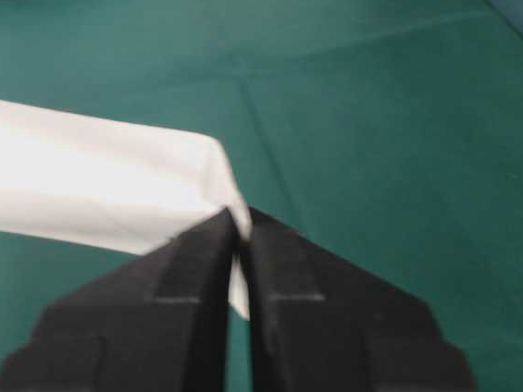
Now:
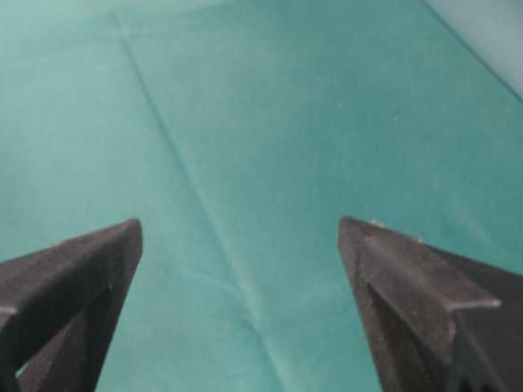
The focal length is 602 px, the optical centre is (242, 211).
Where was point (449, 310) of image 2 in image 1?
on the gripper
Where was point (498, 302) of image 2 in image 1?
on the gripper
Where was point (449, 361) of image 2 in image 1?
on the gripper
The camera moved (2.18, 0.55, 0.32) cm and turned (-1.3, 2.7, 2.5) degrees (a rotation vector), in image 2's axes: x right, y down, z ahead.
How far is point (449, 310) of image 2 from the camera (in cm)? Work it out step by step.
Same point in image 1: it moves with the camera, so can't triangulate
Depth ≈ 8.6 cm
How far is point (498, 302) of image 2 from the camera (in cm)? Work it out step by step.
Same point in image 1: it moves with the camera, so can't triangulate
Depth ≈ 8.6 cm
